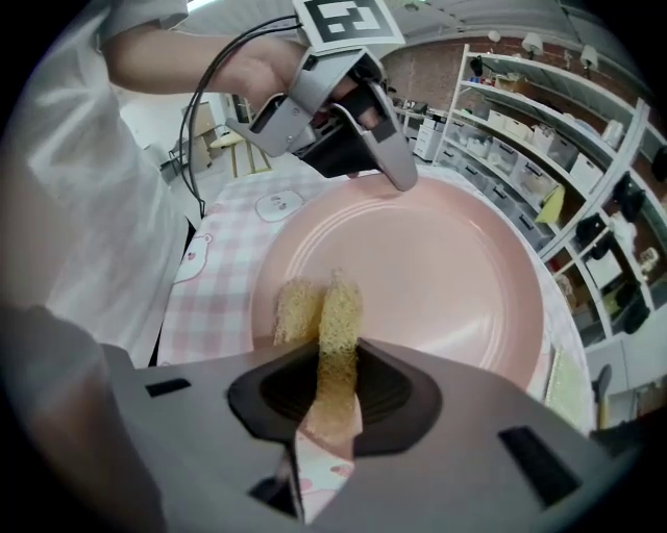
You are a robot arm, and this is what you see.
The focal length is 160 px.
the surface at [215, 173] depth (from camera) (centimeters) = 196.6
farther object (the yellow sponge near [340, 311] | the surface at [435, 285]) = surface at [435, 285]
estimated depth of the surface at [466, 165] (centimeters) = 142.3
